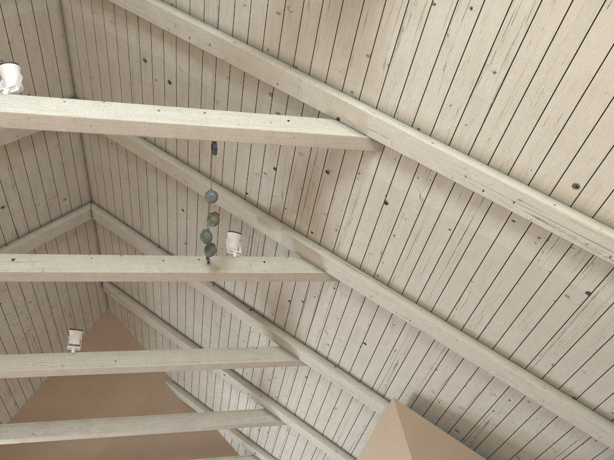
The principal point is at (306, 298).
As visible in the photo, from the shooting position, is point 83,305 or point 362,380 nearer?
point 362,380

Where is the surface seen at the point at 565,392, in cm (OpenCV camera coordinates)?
(87, 32, 176)

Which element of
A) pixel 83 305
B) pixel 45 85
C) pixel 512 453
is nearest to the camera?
pixel 512 453

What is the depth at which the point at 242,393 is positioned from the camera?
3092 millimetres

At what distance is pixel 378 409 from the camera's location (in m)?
2.35

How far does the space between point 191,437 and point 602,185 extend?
2975 millimetres

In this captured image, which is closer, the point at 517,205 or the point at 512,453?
the point at 517,205

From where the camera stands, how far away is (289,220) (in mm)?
2051

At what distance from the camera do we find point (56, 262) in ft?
6.01

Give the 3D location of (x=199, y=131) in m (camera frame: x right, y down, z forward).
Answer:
(-0.30, -0.47, 1.49)

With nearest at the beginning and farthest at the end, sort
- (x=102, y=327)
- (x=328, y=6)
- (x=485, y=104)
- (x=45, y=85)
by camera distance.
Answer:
(x=485, y=104)
(x=328, y=6)
(x=45, y=85)
(x=102, y=327)

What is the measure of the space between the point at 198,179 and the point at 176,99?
1.04ft

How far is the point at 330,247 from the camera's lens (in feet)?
6.58

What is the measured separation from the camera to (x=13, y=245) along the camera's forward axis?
8.31 feet

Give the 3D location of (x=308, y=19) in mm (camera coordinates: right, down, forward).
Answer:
(4, -811, 1531)

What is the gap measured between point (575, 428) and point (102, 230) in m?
2.50

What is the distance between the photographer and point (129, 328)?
3.49 metres

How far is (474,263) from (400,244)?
0.26m

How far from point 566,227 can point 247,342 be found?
67.8 inches

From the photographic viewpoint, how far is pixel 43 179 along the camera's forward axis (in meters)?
2.50

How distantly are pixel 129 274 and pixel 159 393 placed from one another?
1859 millimetres

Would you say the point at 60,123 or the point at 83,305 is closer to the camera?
the point at 60,123

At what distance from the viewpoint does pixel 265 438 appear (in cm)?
326
